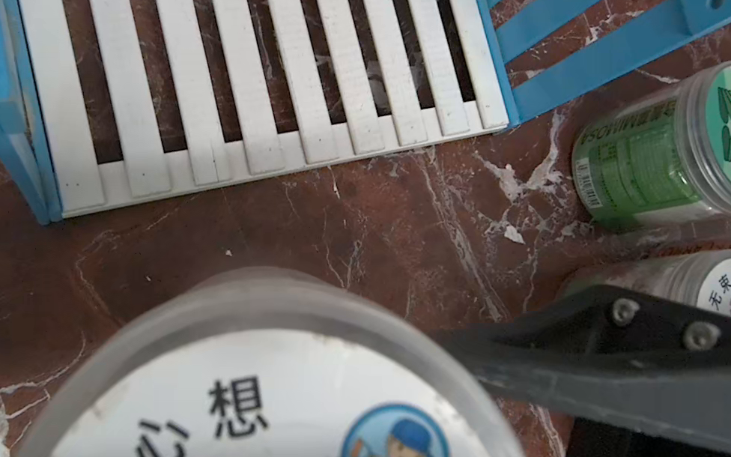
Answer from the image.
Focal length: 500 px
I need to know which is nearer the camera, the point at [447, 306] or the point at [60, 167]. Tell me briefly. The point at [60, 167], it seems.
So how far is the point at [60, 167] from the point at [179, 177]? Tell me briefly. Somewhere around 5.6 cm.
Could you estimate how far the point at [472, 216] is from the camera? Tell me briefly. Somewhere near 34.6 cm.
Would you say the point at [448, 19] lies more than 50 cm from where the camera is? (yes/no) No
